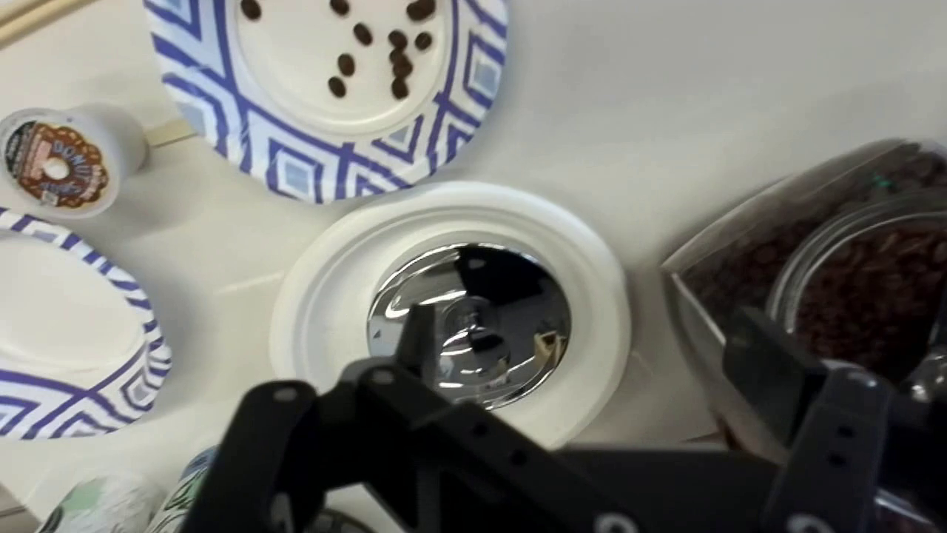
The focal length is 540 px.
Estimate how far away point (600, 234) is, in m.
0.333
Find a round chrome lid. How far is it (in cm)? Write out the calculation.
Position in the image: (494, 295)
Opposite edges: (394, 273), (557, 366)
Apparent size = sqrt((557 - 394)^2 + (366 - 273)^2) = 188 px
True size: about 12.6 cm
Distance from the camera = focal length * true size / apparent size = 540 * 12.6 / 188 = 36.2 cm
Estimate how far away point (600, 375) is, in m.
0.362
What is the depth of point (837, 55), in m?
0.295
